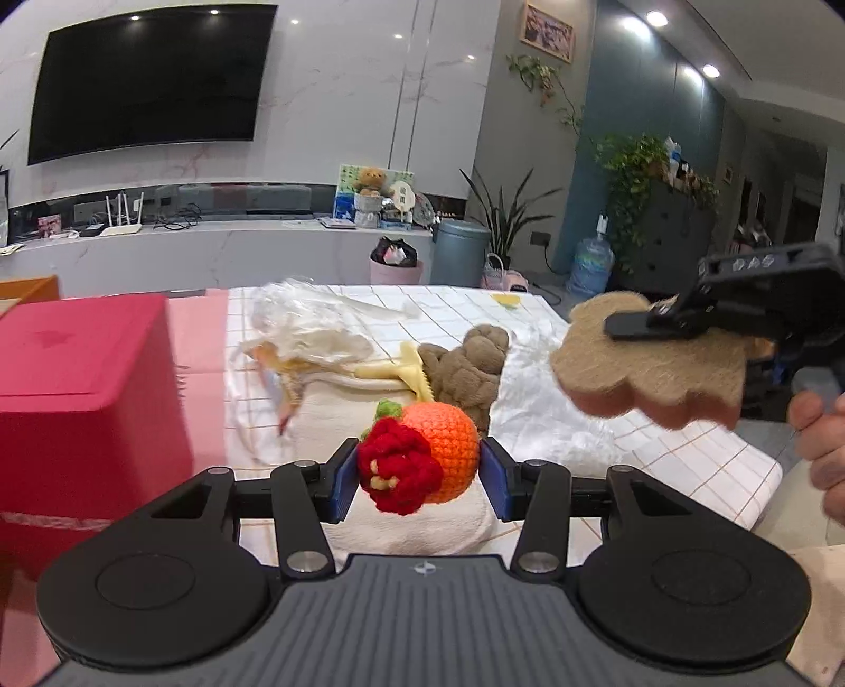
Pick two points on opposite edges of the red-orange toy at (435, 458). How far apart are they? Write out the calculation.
Actual size ≈ 4.0 cm
Opposite edges: (358, 457), (478, 459)
Apparent size = √((478 − 358)² + (459 − 457)²) = 120 px
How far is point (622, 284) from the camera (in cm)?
274.7
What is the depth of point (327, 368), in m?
0.28
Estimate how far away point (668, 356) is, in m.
0.17
